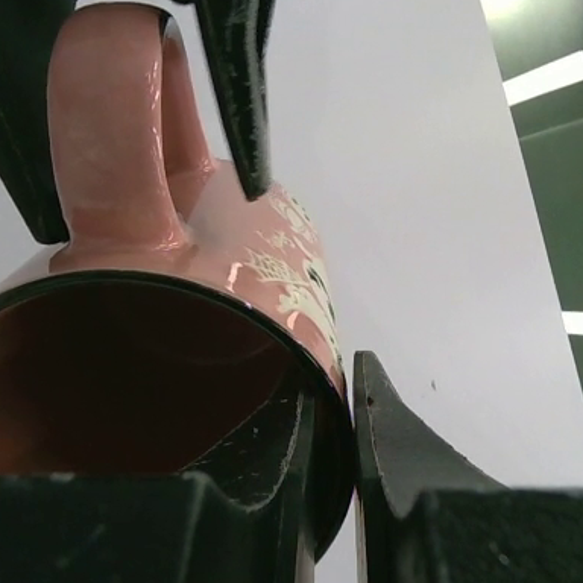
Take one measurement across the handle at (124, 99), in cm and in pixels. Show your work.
True size ≈ 4.1 cm
Endpoints: (113, 3), (143, 246)
Size in the image = √((143 − 113)² + (246 − 3)²) = 245 px
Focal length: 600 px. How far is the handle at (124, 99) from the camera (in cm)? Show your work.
Depth = focal length × true size ÷ size in the image = 600 × 4.1 ÷ 245 = 10.0 cm
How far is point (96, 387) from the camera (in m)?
0.157
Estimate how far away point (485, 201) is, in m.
0.805
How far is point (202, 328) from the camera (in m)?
0.175
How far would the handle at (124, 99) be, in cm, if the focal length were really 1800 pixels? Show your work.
Depth = focal length × true size ÷ size in the image = 1800 × 4.1 ÷ 245 = 30.1 cm
